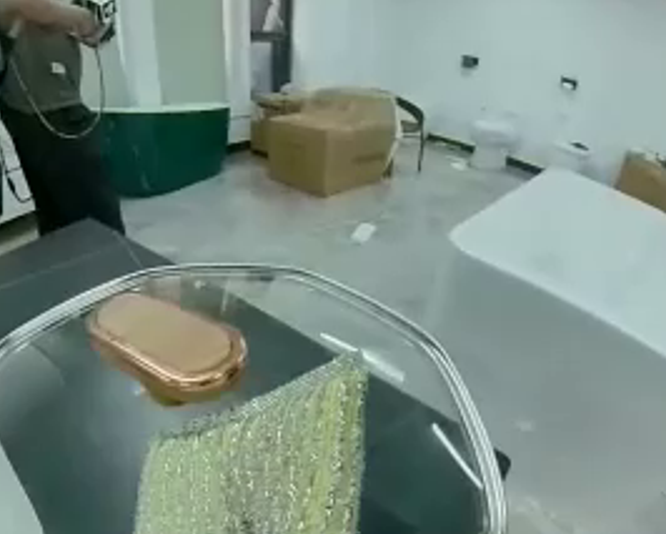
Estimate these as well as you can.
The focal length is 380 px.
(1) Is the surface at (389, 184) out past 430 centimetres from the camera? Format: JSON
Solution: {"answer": false}
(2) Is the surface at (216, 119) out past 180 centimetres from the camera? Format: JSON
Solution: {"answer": true}
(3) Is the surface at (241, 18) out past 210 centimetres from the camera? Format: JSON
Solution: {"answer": true}
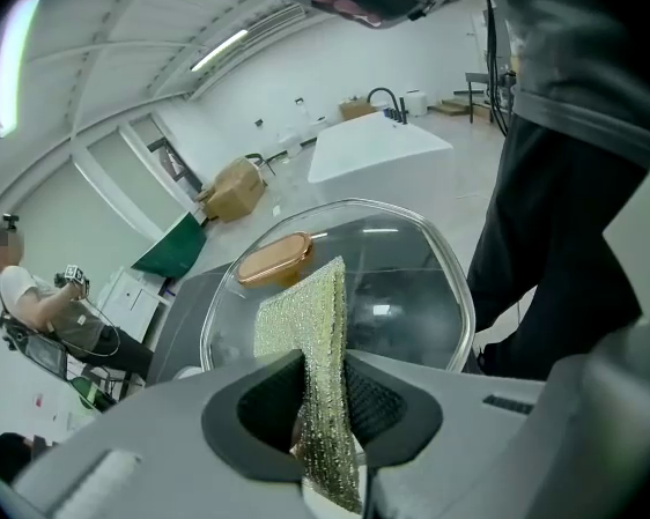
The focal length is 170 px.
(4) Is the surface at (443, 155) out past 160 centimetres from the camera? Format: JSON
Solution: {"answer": false}
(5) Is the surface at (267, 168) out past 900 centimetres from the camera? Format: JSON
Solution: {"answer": false}
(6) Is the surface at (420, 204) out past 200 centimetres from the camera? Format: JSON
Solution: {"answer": false}
